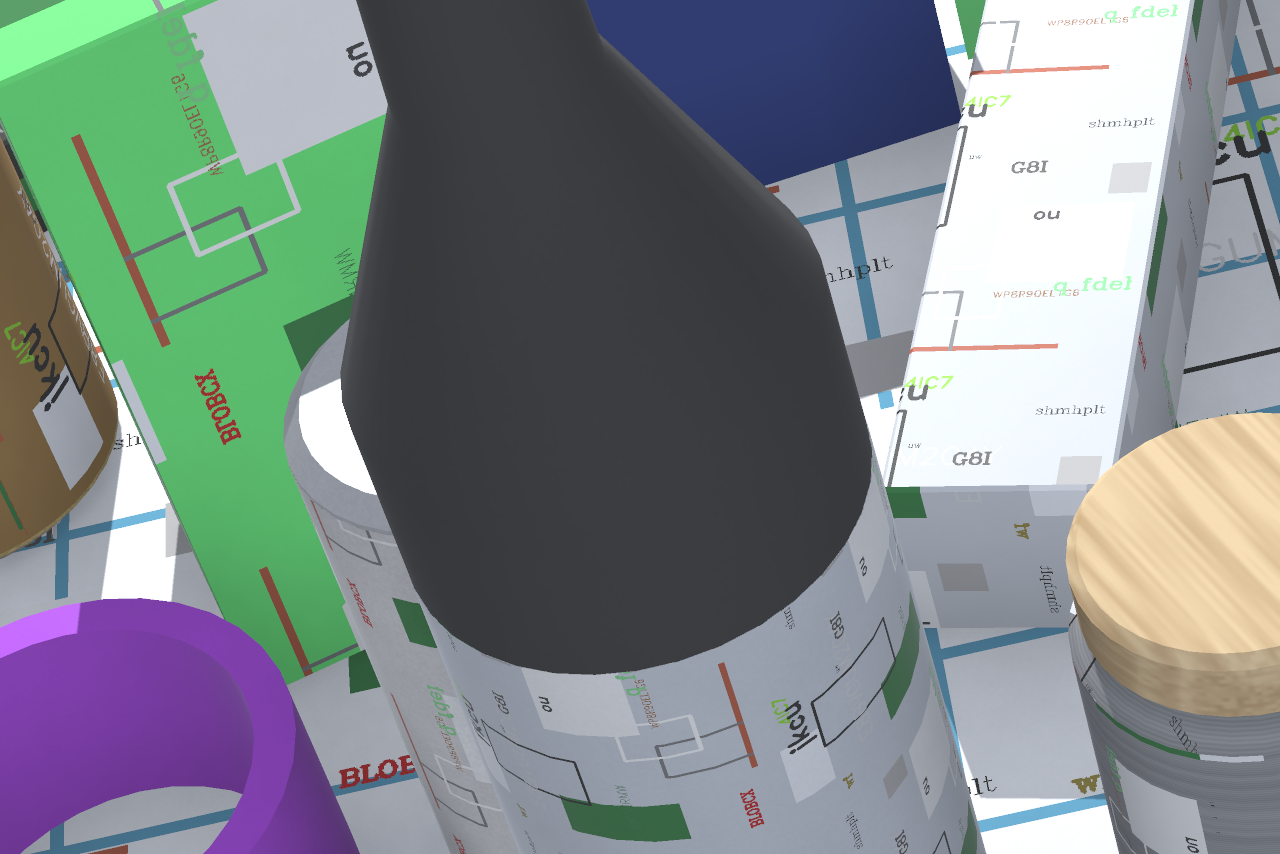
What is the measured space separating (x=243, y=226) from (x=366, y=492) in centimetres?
8.8

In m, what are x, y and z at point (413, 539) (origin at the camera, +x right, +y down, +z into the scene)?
(-0.034, 0.017, 0.634)

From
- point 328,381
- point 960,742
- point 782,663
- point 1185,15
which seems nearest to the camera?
point 782,663

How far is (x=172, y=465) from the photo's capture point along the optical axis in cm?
81.3

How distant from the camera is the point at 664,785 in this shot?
0.65m

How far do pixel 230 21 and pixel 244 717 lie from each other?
14.1cm

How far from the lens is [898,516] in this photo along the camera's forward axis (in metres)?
0.81

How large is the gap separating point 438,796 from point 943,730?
12.3cm

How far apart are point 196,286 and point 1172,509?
20.5cm

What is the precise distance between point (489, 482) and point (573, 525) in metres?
0.01

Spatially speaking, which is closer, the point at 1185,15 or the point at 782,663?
the point at 782,663

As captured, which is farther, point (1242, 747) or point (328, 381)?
point (328, 381)

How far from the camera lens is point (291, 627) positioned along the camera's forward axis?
2.790ft

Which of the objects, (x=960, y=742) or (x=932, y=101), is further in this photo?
(x=932, y=101)

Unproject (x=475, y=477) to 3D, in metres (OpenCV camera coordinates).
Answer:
(-0.024, 0.007, 0.612)

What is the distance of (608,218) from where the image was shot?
1.957 feet

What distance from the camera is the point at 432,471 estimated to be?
616 mm

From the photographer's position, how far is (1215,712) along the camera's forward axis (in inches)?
26.20

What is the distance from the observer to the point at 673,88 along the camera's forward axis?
912 millimetres

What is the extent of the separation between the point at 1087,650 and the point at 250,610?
0.22 metres

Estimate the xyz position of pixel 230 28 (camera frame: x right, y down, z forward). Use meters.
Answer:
(-0.074, -0.072, 0.756)

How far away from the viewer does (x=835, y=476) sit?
635mm

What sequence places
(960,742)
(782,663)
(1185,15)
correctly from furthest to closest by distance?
(1185,15)
(960,742)
(782,663)
